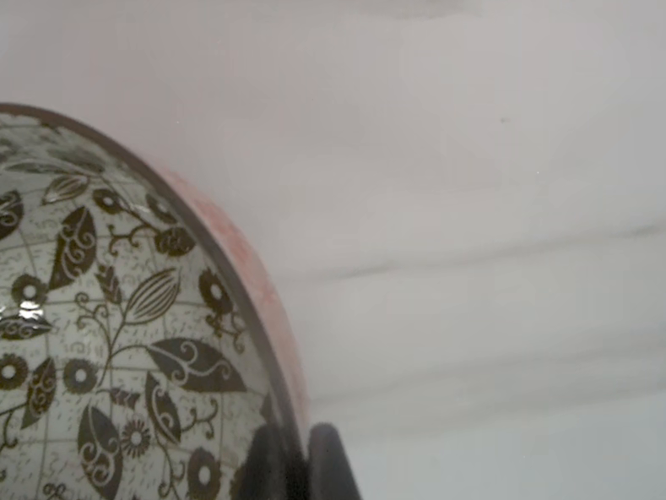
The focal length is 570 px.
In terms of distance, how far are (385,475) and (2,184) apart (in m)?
0.128

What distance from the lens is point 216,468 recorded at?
12.9 cm

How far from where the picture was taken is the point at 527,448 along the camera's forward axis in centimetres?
18.4

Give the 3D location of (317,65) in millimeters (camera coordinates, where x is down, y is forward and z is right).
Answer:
(-54, 171, -5)

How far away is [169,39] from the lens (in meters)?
0.165

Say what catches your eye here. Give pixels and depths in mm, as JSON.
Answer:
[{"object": "bowl", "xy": [21, 382], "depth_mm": 143}]

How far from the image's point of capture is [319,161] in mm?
173

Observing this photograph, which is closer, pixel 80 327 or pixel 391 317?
pixel 80 327

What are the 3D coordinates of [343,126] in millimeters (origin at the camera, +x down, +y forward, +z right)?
(-36, 173, 3)

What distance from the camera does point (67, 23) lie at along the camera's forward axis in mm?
161

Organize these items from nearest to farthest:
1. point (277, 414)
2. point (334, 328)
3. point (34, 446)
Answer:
point (277, 414) → point (34, 446) → point (334, 328)

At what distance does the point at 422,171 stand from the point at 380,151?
0.047 ft

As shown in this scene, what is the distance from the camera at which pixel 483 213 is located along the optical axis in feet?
0.589

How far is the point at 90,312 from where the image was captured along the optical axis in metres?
0.143

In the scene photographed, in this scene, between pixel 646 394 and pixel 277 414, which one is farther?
pixel 646 394

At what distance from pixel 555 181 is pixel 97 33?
14.8 centimetres

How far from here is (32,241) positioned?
13.8 centimetres
